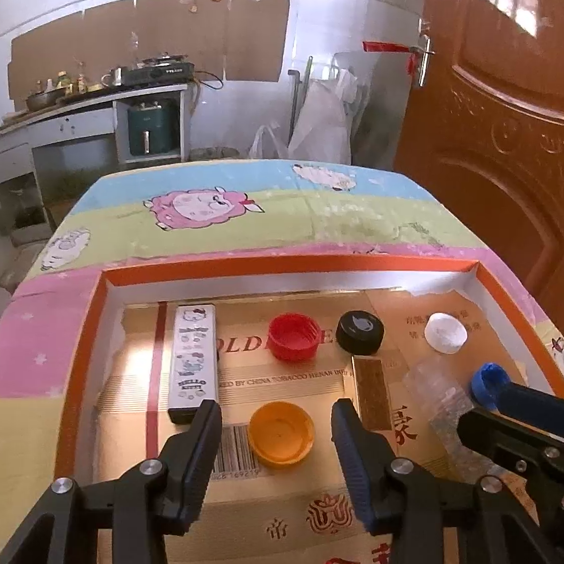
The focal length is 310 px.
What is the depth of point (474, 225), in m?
0.608
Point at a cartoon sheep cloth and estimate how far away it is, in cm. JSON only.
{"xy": [199, 207], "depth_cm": 31.2}
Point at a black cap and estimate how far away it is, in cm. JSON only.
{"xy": [358, 332], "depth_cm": 18.1}
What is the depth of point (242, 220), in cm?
29.6
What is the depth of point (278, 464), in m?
0.127
